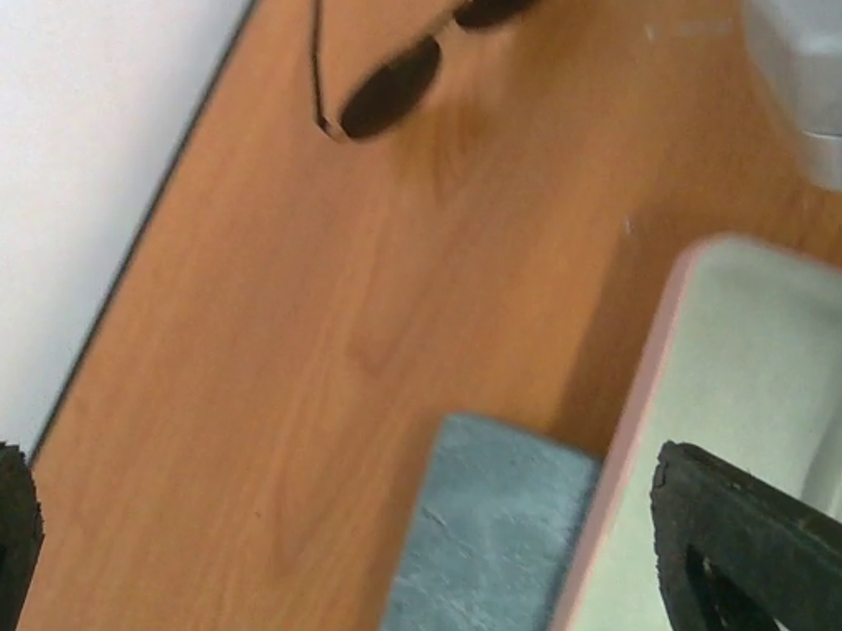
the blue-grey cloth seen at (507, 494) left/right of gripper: Right.
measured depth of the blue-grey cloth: 232 mm.
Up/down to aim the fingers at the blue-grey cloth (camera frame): Down.
